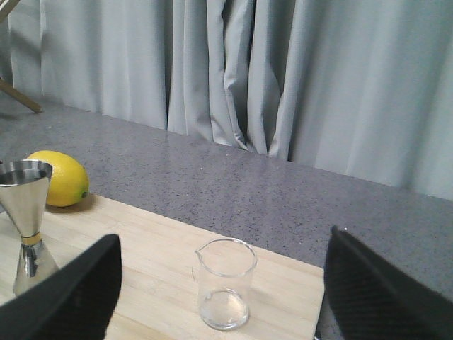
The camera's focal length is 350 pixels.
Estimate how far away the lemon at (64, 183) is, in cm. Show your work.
Physical size ≈ 6.9 cm
Endpoints: (51, 151), (73, 203)
Apparent size = sqrt((73 - 51)^2 + (203 - 151)^2) = 56 px
Distance from the camera = focal length * physical size / apparent size = 350 * 6.9 / 56 = 43.1 cm
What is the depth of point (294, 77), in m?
0.620
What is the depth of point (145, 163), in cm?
61.6
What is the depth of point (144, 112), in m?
0.796
